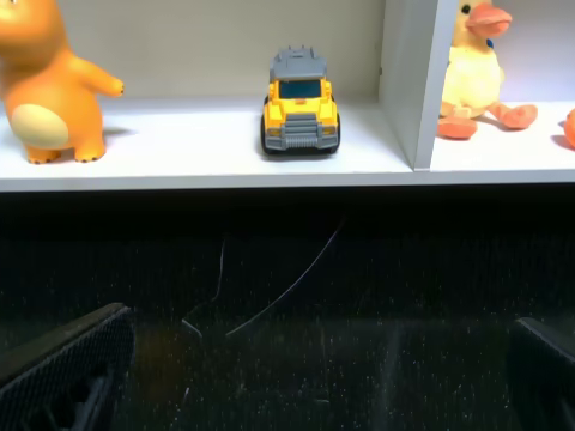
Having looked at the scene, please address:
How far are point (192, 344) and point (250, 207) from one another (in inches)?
7.26

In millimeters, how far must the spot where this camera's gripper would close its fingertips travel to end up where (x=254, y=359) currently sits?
184

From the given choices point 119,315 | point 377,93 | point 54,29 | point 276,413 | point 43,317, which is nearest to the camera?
point 119,315

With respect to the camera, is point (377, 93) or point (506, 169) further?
point (377, 93)

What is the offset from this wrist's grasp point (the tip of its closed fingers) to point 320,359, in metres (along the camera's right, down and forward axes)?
(0.019, 0.063, 0.168)

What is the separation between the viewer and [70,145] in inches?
12.48

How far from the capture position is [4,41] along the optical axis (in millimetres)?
255

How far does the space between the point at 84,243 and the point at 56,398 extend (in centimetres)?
34.6

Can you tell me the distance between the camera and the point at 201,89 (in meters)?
0.455

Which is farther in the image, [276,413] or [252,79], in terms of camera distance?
[252,79]

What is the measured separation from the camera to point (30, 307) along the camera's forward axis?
12.68 inches

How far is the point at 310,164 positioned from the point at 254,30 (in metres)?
0.200

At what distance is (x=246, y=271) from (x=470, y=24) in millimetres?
285

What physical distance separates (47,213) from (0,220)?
4.7cm

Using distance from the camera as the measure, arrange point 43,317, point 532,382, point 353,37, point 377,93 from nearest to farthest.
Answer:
point 532,382 < point 43,317 < point 353,37 < point 377,93

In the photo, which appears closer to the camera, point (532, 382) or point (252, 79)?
point (532, 382)

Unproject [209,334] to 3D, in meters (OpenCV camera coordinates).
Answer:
(-0.057, 0.088, 0.287)

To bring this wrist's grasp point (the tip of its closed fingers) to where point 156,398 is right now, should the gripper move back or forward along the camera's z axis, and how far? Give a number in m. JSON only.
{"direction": "forward", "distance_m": 0.150}

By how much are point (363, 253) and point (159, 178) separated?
0.189m

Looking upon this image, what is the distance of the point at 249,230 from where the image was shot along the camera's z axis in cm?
39.7

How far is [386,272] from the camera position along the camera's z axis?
334 millimetres

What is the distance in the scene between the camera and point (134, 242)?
0.389 meters

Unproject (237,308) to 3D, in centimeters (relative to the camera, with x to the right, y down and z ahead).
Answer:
(-3.9, 7.3, 30.8)

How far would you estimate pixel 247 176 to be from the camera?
29.8 centimetres

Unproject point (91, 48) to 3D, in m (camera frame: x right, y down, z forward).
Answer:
(-0.217, -0.186, 0.435)

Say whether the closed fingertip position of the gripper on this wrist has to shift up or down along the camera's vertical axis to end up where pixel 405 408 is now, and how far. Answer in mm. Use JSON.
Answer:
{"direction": "down", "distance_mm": 81}

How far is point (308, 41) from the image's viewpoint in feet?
1.372
